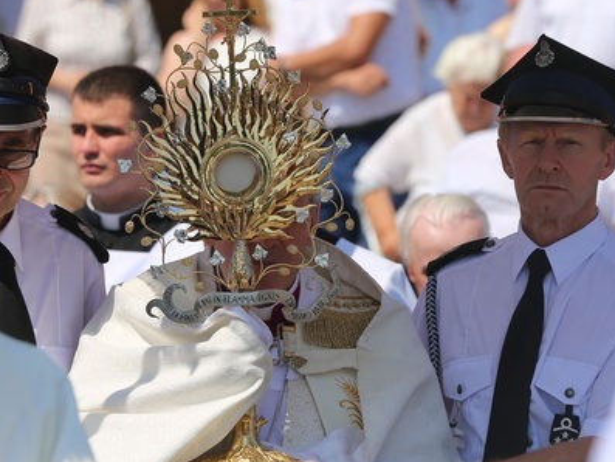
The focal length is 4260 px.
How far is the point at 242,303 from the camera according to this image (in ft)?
32.8

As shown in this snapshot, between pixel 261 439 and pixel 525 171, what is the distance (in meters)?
1.18

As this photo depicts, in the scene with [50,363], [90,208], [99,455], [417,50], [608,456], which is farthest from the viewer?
[417,50]

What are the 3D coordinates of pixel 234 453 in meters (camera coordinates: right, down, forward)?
(-0.17, 0.52, 9.90)

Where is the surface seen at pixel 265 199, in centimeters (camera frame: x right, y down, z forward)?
(-10, -7, 1003)

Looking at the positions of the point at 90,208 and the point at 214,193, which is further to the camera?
the point at 90,208

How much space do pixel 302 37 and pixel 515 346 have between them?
27.8 feet

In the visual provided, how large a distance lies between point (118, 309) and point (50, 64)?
1.16m

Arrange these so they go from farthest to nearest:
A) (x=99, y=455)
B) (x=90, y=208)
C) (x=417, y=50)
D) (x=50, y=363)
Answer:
(x=417, y=50), (x=90, y=208), (x=99, y=455), (x=50, y=363)

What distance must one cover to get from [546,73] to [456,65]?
6.96 metres

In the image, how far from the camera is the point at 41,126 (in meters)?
11.0

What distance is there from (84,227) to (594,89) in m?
1.48

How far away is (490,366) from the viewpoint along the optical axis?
417 inches

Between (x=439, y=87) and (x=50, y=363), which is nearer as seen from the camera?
(x=50, y=363)

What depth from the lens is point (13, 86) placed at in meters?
10.9

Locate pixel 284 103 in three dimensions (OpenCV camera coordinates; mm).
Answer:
(-56, -308, 10278)

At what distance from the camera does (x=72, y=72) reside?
19790 millimetres

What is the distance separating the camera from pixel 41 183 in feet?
54.1

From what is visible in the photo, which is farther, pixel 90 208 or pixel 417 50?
pixel 417 50

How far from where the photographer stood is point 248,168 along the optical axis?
10108mm

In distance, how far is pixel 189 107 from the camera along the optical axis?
10568 millimetres

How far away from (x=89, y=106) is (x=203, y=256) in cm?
323

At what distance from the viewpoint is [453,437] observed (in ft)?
34.5
